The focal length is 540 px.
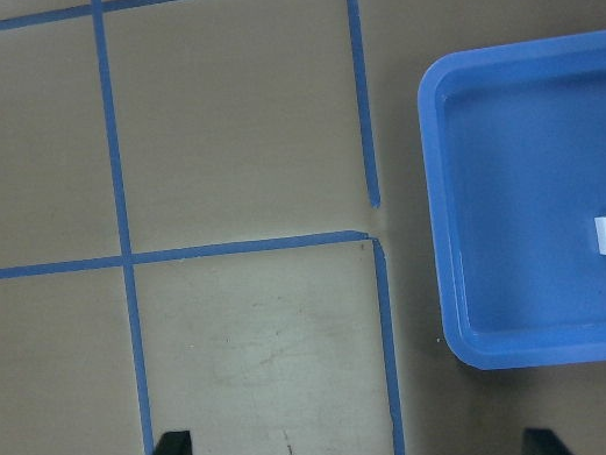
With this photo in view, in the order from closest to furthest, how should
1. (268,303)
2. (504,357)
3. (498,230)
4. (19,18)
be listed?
(504,357) → (498,230) → (268,303) → (19,18)

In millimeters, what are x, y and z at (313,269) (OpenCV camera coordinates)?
(10, 39, 499)

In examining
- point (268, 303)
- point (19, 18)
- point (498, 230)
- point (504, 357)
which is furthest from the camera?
point (19, 18)

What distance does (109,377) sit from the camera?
20.84 inches

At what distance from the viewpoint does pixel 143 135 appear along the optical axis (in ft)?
1.713

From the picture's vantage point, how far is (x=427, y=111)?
17.77 inches

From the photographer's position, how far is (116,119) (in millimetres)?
526

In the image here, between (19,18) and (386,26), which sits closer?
(386,26)

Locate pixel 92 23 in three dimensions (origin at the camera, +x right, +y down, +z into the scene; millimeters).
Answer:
(-202, -195, 528)

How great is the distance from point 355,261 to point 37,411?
13.83 inches

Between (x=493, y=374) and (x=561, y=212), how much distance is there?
155 mm

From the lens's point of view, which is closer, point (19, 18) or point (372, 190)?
point (372, 190)

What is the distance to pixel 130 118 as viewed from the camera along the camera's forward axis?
1.718 ft

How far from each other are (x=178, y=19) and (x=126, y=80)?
3.01 inches

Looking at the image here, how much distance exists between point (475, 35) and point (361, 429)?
14.60 inches

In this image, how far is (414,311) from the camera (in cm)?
48.6

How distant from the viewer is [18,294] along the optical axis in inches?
21.35

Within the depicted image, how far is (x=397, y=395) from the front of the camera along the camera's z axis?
488mm

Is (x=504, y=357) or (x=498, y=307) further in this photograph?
(x=498, y=307)

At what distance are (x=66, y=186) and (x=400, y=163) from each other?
322 millimetres

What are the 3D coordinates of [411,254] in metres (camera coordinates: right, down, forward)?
(0.098, 0.024, 0.486)

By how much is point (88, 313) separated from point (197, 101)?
23.1 centimetres

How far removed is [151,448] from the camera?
20.61 inches
